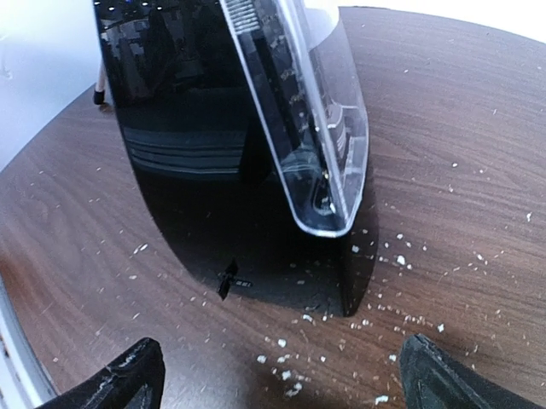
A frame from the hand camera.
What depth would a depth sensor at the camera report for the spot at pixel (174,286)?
17 centimeters.
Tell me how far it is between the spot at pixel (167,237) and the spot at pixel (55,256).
16 centimeters.
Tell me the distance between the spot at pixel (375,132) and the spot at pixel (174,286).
19 centimeters.
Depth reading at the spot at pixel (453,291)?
13 centimeters.
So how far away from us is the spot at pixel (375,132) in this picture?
22 centimeters.
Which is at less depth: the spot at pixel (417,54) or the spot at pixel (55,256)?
The spot at pixel (55,256).
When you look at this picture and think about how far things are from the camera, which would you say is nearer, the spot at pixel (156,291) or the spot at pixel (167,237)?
The spot at pixel (167,237).
